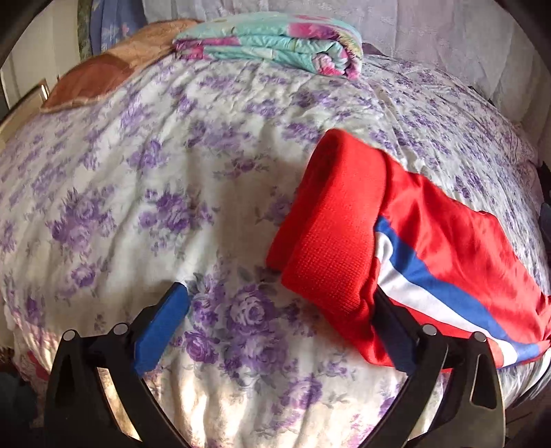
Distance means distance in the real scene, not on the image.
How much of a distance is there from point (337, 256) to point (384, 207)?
0.04 m

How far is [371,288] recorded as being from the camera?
0.273ft

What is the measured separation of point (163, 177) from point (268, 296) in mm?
124

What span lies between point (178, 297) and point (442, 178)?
1.060ft

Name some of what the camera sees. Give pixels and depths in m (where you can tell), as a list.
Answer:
- purple-flowered cover (165, 179): 0.153 m
- brown cushion (96, 83)

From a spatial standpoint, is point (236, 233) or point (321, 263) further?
point (236, 233)

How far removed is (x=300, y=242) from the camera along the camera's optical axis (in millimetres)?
87

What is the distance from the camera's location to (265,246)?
133mm

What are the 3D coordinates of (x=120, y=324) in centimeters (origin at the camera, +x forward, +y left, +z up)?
(6.4, 6.4, -4.1)

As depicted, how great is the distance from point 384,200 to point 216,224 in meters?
0.10

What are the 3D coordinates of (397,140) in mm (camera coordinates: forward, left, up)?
(240, -170, 119)

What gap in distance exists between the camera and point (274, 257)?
11.8 cm

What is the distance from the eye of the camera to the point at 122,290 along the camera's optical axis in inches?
3.90

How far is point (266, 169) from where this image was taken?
172 millimetres

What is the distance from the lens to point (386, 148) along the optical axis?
21.4 cm

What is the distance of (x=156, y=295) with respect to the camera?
4.01 inches

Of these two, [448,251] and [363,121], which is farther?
[363,121]
